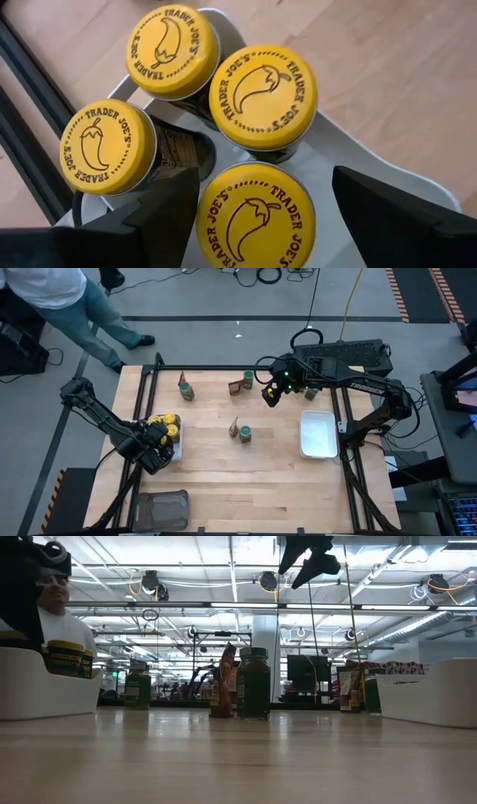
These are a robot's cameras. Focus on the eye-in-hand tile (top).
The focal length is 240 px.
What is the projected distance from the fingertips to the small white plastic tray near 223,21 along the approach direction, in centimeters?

7.0cm

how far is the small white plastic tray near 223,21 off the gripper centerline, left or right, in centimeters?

left 2.1cm

